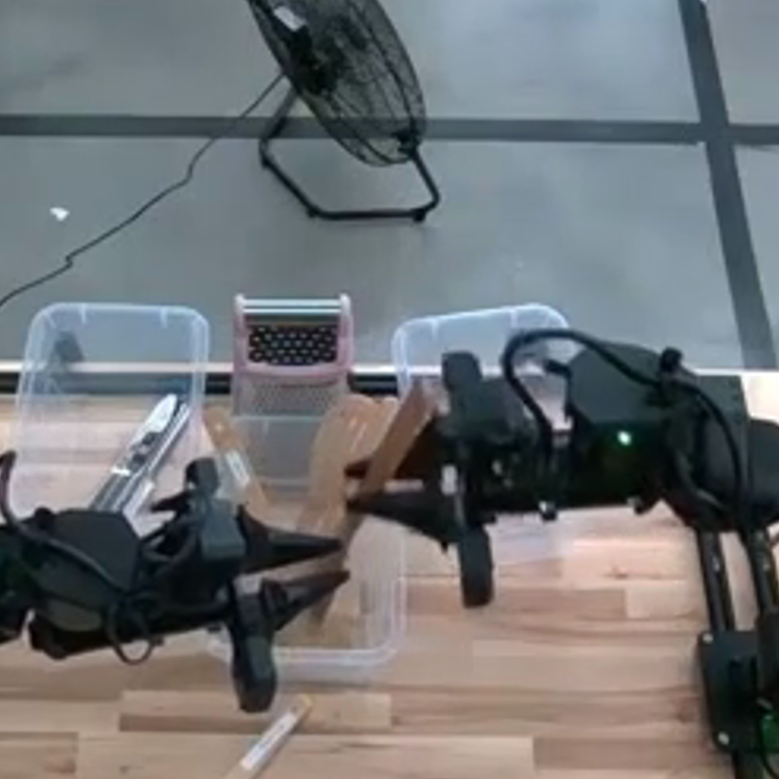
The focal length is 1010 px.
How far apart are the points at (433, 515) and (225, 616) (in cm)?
16.1
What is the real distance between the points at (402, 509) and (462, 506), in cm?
4.3
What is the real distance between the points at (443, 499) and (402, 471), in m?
0.066
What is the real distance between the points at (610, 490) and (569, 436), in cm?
4.5
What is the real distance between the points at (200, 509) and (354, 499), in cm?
12.8
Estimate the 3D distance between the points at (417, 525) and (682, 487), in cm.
17.7
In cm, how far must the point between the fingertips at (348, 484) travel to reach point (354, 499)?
1.5
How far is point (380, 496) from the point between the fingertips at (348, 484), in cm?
3.1
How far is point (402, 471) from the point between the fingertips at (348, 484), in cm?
4.0
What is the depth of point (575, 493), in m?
0.673
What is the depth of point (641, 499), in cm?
67.6
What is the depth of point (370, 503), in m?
0.704
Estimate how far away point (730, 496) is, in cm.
64.4
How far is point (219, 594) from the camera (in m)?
0.660
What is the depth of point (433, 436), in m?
0.696
